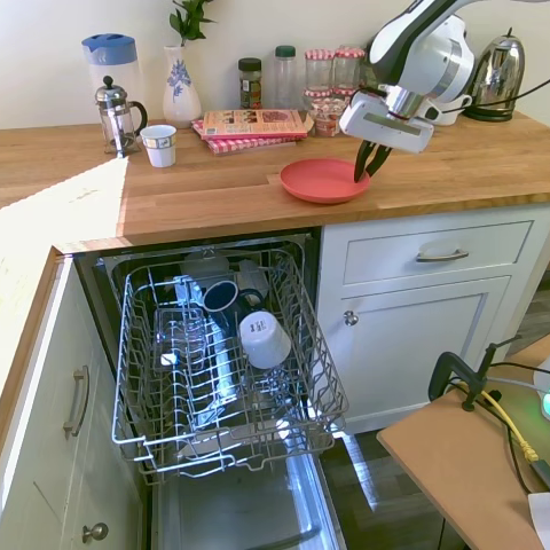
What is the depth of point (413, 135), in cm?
94.2
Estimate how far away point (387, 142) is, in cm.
94.0
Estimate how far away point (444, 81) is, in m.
0.753
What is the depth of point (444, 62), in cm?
73.7
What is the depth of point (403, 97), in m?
0.860
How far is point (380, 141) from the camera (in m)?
0.935
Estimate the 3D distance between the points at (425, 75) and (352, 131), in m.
0.190
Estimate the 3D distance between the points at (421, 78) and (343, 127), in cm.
18.7
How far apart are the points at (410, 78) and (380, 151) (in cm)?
22.4
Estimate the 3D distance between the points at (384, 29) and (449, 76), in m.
0.131
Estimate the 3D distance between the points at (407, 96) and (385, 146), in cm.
11.7
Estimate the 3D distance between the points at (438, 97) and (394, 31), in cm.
14.0
